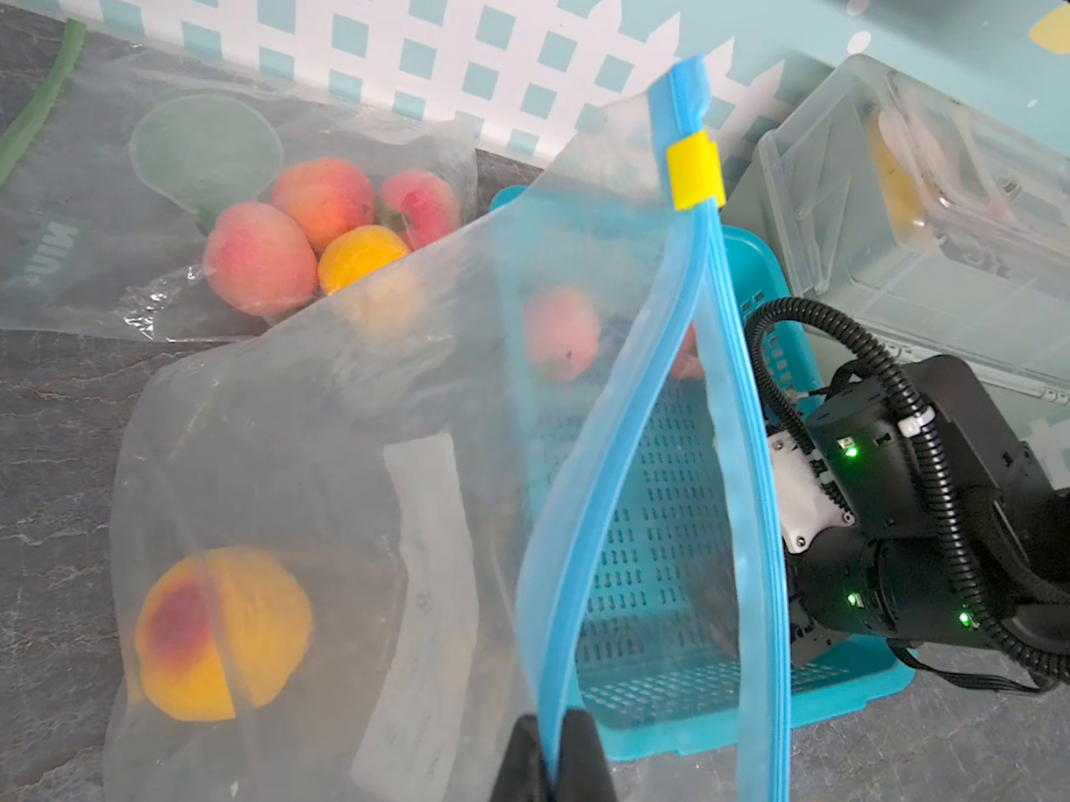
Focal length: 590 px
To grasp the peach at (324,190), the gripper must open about 6.0 cm.
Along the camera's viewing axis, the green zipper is 40.0 cm out.
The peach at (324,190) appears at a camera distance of 42.1 cm.
